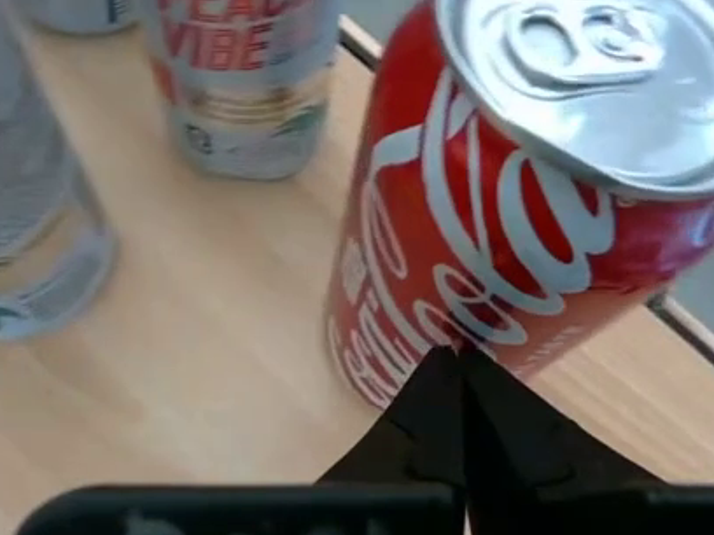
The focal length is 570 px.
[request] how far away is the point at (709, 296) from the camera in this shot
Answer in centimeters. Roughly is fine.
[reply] 116cm
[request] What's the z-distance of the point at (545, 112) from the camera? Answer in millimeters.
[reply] 76mm
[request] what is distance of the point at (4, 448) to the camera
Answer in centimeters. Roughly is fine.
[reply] 16cm
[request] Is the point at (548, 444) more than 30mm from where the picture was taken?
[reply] yes
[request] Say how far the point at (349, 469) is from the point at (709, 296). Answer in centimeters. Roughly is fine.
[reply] 134cm
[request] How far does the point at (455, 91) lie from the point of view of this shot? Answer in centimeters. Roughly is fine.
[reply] 8cm
